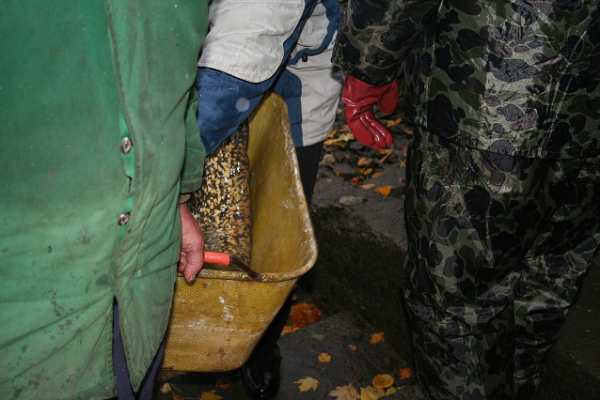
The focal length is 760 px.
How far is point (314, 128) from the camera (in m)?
1.74
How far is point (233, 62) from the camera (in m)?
1.31
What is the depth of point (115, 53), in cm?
98.3
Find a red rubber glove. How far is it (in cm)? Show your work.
Pixel: (364, 110)
Endpoints: (363, 82), (376, 148)
Span in the image = √((376 − 363)² + (148 − 82)²) = 67 px
Physical span ≈ 14.5 cm
Distance = focal length × physical span / span in the image = 760 × 14.5 / 67 = 164.5 cm
